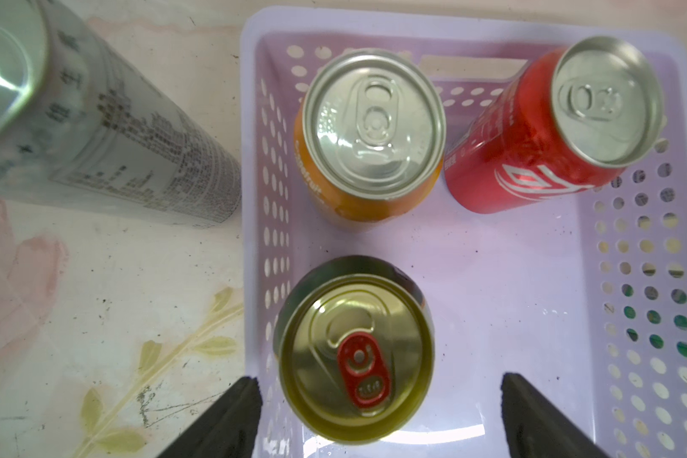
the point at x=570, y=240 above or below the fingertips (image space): above
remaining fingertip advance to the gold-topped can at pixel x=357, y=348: 10 millimeters
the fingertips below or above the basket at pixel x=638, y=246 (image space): below
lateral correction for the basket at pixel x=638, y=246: right
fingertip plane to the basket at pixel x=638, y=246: 108 millimeters
